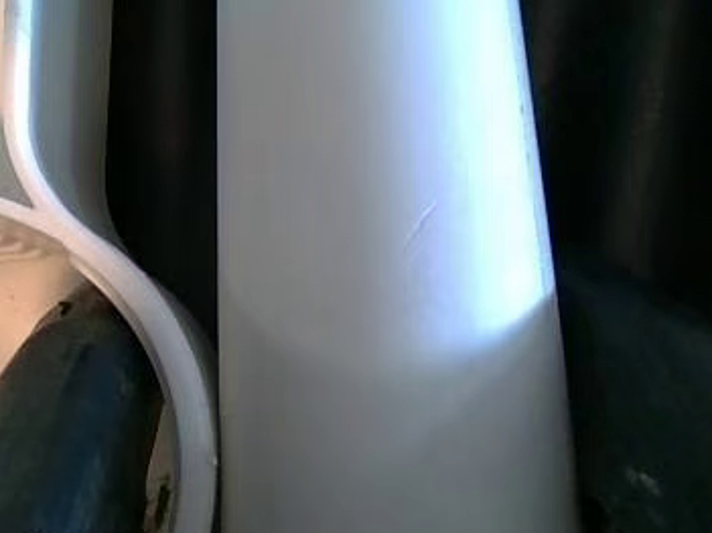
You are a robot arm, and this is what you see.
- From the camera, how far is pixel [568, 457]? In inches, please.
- 3.1 inches from the camera.
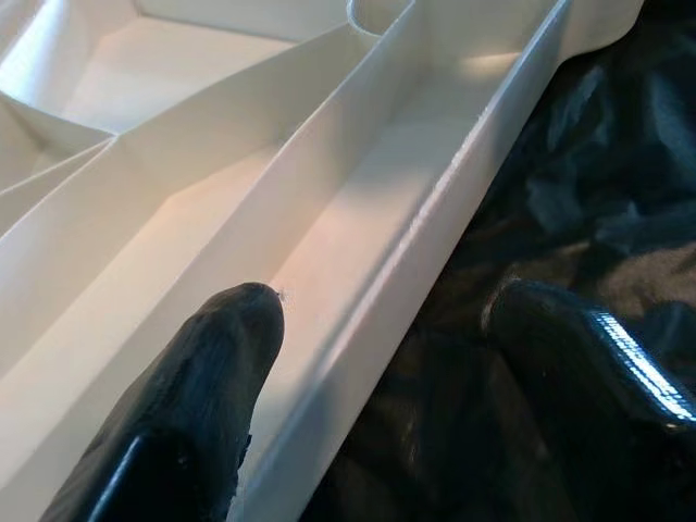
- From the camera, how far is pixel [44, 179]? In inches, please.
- 6.5 inches from the camera.
